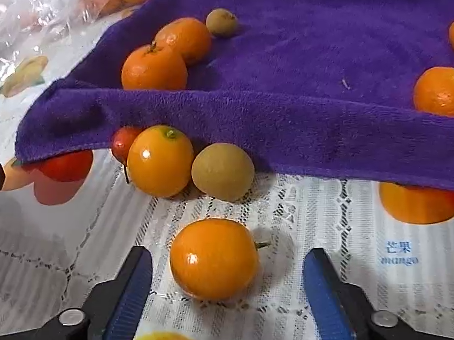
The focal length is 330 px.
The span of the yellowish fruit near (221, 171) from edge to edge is three centimetres.
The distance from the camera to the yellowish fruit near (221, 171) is fourteen centimetres.
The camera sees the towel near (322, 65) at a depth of twenty centimetres.
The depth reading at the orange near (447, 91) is thirteen centimetres.
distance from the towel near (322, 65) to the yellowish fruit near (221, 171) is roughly eleven centimetres
